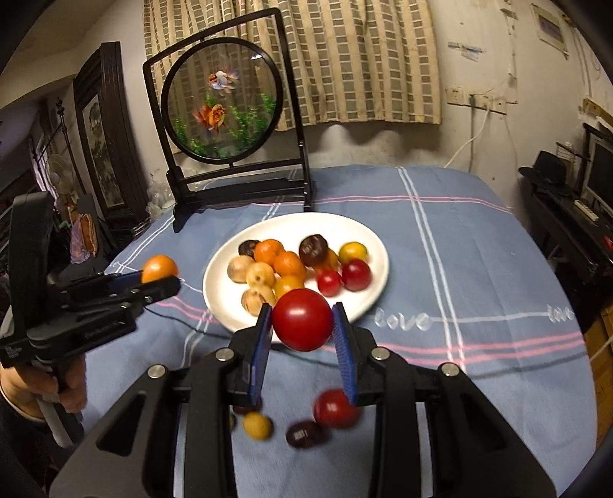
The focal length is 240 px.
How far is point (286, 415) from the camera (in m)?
0.19
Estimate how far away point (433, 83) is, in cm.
63.5
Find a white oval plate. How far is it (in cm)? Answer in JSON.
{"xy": [222, 294], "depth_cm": 31.4}
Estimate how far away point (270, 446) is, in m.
0.16
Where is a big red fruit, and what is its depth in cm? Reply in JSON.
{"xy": [303, 320], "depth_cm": 10.6}
